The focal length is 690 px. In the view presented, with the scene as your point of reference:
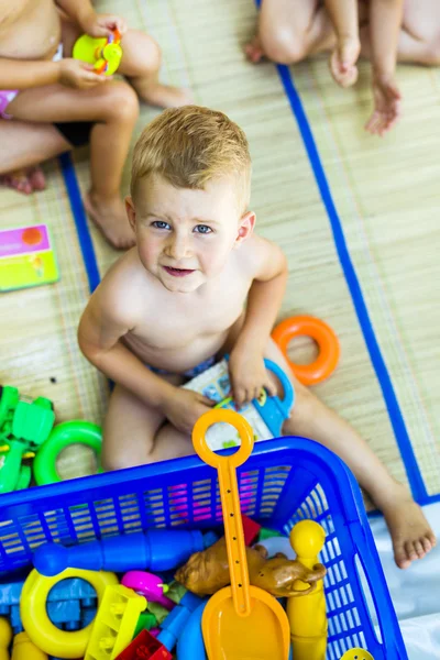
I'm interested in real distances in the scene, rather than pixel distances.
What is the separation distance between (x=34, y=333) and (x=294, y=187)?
0.53m

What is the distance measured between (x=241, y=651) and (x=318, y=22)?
108cm

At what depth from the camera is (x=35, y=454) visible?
3.36 ft

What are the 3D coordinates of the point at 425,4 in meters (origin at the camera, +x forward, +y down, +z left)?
(1.30, -0.61, -0.39)

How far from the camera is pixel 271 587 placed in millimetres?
793

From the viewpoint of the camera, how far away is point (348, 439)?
1019mm

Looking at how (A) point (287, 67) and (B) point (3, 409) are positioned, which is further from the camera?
(A) point (287, 67)

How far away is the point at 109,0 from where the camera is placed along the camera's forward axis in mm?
1361

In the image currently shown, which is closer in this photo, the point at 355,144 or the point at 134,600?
the point at 134,600

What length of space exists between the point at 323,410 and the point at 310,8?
0.76 meters

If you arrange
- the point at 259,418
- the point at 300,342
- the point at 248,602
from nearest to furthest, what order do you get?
1. the point at 248,602
2. the point at 259,418
3. the point at 300,342

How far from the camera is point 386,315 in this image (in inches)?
45.8

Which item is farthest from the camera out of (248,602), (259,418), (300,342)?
(300,342)

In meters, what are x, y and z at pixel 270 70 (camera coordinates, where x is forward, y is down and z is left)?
(1.34, -0.50, -0.10)

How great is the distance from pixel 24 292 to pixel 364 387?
580 mm

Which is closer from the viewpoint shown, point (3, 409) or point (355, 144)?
point (3, 409)

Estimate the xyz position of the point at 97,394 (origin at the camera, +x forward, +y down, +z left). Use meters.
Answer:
(1.09, 0.10, 0.19)

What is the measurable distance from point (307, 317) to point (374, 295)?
0.44 feet

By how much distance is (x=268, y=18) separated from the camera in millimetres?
1282

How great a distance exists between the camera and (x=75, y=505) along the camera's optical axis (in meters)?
0.81

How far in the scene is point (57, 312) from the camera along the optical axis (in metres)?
1.14

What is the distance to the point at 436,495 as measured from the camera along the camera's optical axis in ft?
3.39

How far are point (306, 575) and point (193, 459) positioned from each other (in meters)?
0.18
